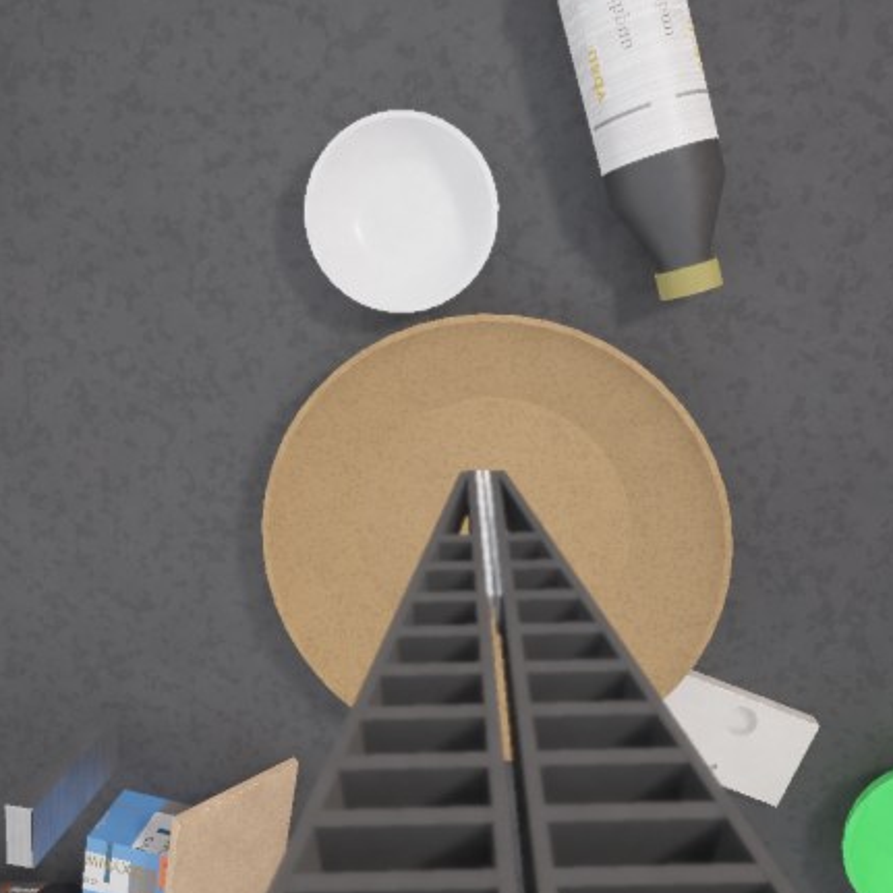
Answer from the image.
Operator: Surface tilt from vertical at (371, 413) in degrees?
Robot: 61
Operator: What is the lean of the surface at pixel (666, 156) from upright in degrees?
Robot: 86
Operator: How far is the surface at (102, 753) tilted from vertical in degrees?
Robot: 0
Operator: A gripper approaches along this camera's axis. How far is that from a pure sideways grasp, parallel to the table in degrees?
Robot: 75
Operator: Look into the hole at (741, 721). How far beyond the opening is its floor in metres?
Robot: 0.008
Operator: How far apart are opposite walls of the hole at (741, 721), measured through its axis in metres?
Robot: 0.019
